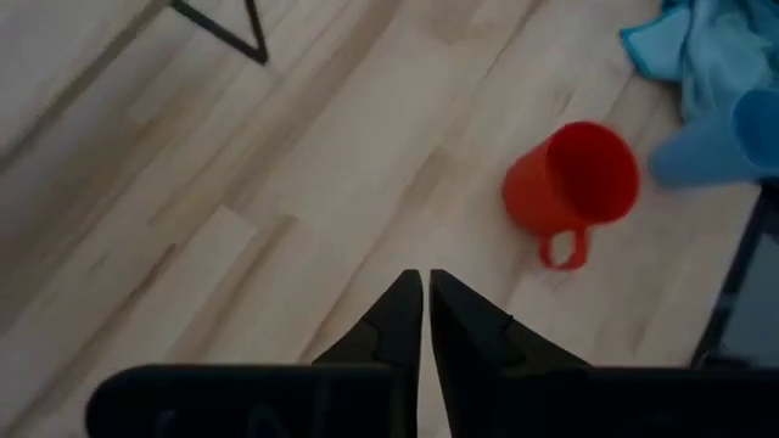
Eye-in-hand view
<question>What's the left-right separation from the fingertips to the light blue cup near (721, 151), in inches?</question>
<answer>Right: 10.9 in</answer>
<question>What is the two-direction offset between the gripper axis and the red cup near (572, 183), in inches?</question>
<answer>Right: 6.6 in, down: 1.6 in</answer>
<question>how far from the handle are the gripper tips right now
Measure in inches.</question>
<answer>About 9.6 in</answer>
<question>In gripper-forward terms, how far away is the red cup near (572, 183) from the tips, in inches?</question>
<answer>About 11.1 in</answer>
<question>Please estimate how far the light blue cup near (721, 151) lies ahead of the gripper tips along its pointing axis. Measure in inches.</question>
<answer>About 9.7 in</answer>
